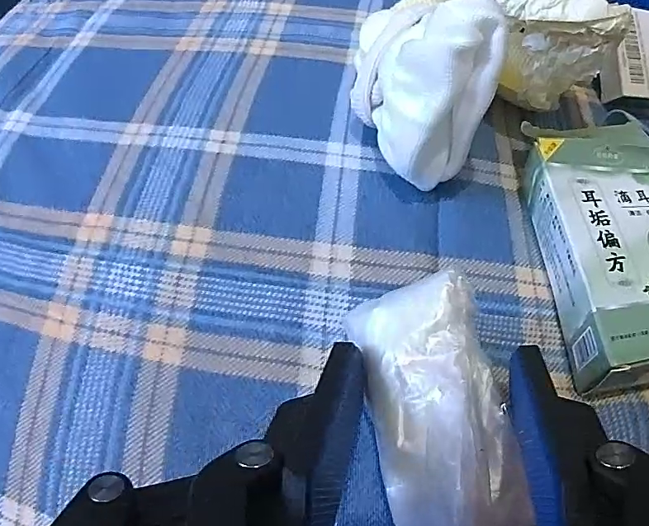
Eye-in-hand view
Question: Which is the more distant of the point at column 319, row 330 and the point at column 296, row 511?
Answer: the point at column 319, row 330

Question: Which of these two is further from the camera: the point at column 81, row 205, the point at column 165, row 350?
Answer: the point at column 81, row 205

Question: How far from the point at column 521, row 216 is the point at column 296, row 511?
Answer: 14.0cm

Question: How far apart are the point at column 319, row 330 and the point at column 152, row 398 in real space, point to point?
Answer: 5.5cm

Question: Of the two, the point at column 521, row 216 and the point at column 152, row 398, which is closest to the camera?
Answer: the point at column 152, row 398

Question: What's the depth of the point at column 551, row 272 in this frame?
Answer: 15.5cm

